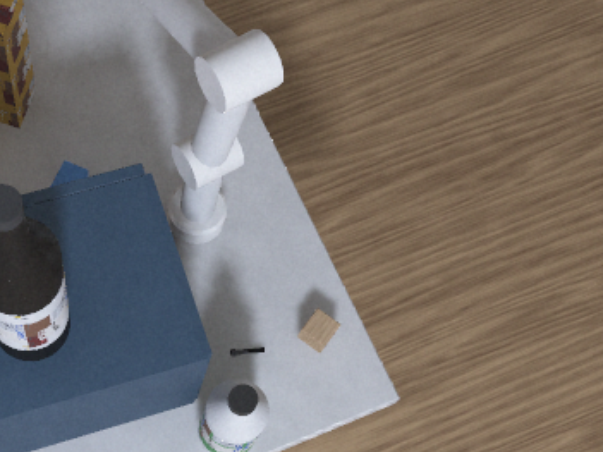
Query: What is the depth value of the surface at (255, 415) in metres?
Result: 1.09m.
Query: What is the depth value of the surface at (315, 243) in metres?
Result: 1.33m.
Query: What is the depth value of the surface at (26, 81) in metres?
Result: 1.28m.
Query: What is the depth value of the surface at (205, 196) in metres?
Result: 1.20m.
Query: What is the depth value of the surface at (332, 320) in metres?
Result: 1.26m.
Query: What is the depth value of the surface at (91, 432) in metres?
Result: 1.19m.
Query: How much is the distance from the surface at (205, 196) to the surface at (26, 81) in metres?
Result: 0.28m.
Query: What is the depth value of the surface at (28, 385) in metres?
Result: 1.01m.
